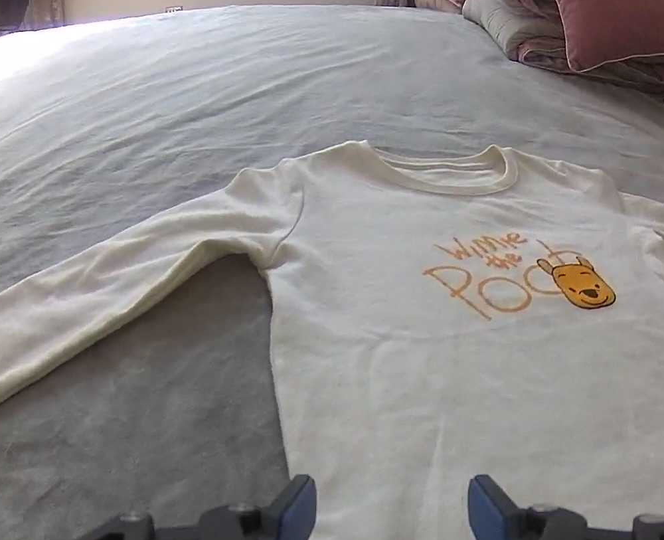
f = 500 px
Q1. What is the distance between the camera and the spot at column 74, row 332?
A1. about 27 cm

Q2. The spot at column 398, row 316: how much farther than the spot at column 493, row 435?
A2. about 7 cm

Q3. Depth of the spot at column 441, row 18 from the viewer?
A3. about 133 cm

